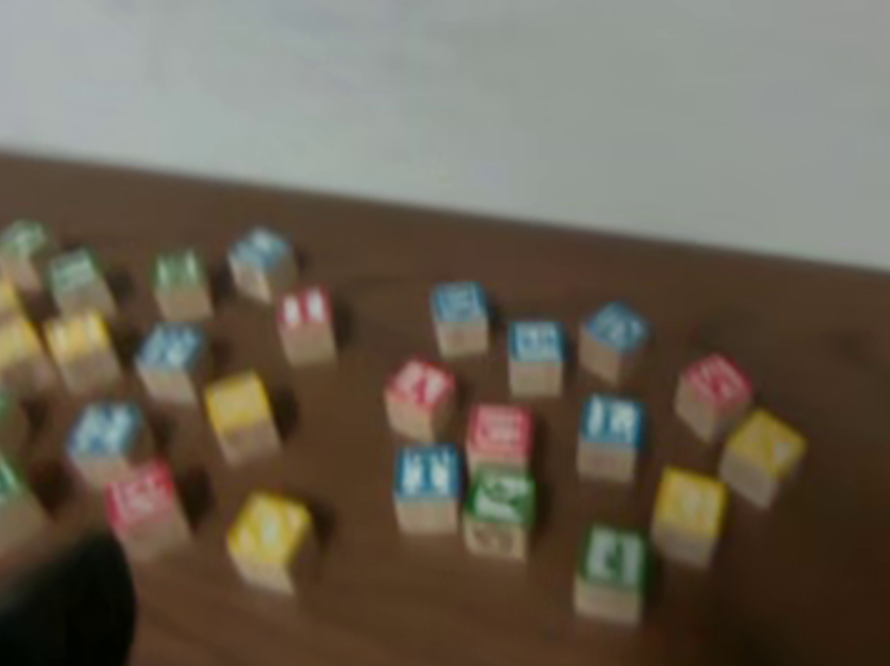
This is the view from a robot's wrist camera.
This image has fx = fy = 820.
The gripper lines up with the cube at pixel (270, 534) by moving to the left.
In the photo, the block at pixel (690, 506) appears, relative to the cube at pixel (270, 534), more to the right.
